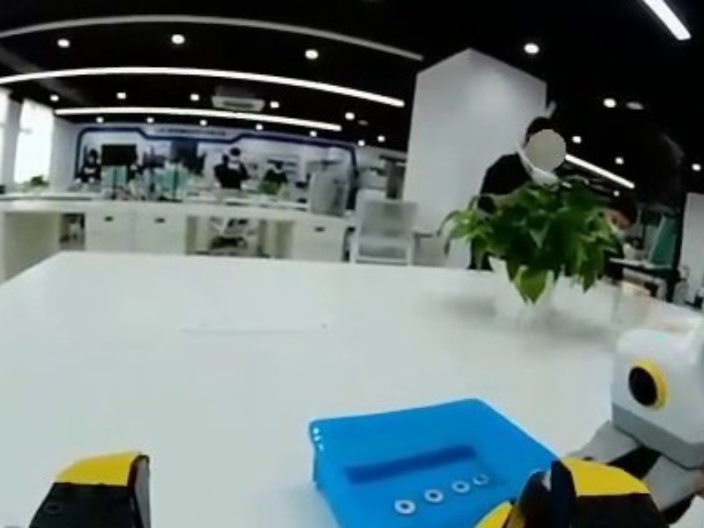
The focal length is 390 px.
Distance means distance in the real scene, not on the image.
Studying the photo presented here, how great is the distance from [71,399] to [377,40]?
4.01 m

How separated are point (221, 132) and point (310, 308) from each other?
4984 mm

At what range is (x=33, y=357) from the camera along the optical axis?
35.4 cm

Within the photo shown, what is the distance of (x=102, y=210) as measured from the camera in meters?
2.26

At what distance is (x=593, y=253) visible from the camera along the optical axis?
2.203 feet

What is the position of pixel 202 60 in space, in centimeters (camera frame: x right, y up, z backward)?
(-189.1, 259.3, -412.7)

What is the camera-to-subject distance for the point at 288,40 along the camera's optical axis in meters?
3.72

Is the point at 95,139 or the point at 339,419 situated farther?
the point at 95,139

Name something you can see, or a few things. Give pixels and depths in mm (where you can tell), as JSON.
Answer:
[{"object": "blue container", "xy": [381, 523]}, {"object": "potted plant", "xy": [543, 235], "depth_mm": 651}]

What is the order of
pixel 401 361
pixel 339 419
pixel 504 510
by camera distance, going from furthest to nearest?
pixel 401 361 → pixel 339 419 → pixel 504 510

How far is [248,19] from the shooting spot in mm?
3100

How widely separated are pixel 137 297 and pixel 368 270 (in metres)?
0.70

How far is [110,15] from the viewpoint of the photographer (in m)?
2.58

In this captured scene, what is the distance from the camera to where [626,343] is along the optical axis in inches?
6.26

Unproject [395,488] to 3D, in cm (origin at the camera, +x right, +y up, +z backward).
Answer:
(3.5, -18.1, -27.0)

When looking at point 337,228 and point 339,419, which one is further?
point 337,228

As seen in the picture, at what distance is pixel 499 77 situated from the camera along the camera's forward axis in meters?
3.06

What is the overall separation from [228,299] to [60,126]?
6.37 meters
